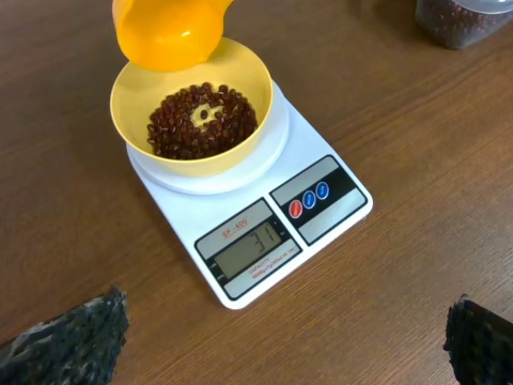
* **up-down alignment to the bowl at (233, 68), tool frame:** up: 3.7 centimetres
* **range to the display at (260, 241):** 28.0 centimetres
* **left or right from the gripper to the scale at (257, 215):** left
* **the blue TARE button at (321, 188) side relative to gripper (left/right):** right
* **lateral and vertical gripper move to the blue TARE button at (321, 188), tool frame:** right: 2.5 centimetres and down: 5.7 centimetres
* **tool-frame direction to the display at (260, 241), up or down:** down
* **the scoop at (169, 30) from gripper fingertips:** 19.9 centimetres
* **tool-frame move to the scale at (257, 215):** left: 2.9 centimetres, down: 7.1 centimetres and forward: 17.9 centimetres
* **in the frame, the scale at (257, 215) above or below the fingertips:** above
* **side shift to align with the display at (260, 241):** left: 2.5 centimetres
